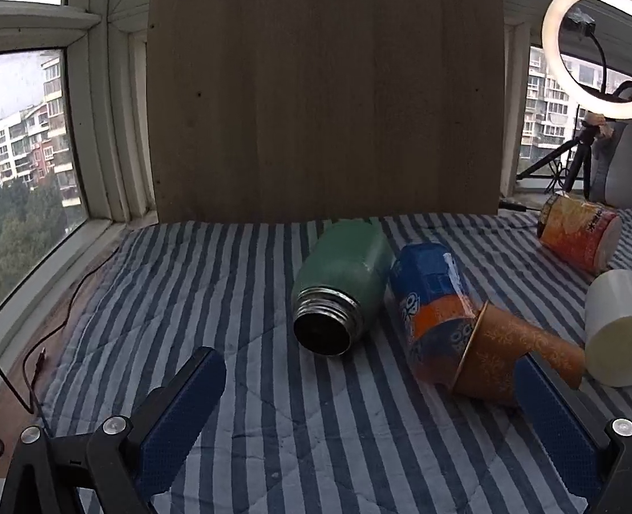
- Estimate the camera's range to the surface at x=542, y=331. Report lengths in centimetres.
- Maybe 20 centimetres.
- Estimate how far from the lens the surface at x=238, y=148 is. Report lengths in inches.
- 19 inches or so.
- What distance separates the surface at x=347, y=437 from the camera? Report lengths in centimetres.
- The surface at x=347, y=437 sits about 21 centimetres away.
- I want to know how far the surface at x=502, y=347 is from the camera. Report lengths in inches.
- 8 inches, roughly.
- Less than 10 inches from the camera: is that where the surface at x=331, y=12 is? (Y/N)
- N
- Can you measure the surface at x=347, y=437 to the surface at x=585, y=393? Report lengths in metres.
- About 0.19 metres, straight-line.
